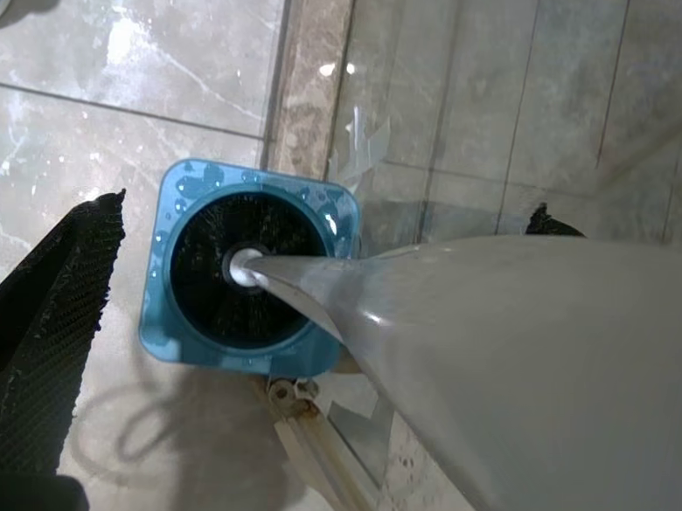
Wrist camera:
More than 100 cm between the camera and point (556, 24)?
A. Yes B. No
B.
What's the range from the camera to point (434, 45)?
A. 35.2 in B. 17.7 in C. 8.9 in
B.
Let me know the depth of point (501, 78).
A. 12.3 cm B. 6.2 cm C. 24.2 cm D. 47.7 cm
D.
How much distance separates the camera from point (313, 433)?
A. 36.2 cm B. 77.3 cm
A.
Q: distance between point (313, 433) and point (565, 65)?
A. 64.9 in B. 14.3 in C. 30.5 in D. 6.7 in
B.
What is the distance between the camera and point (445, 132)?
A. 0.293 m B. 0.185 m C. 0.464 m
C.
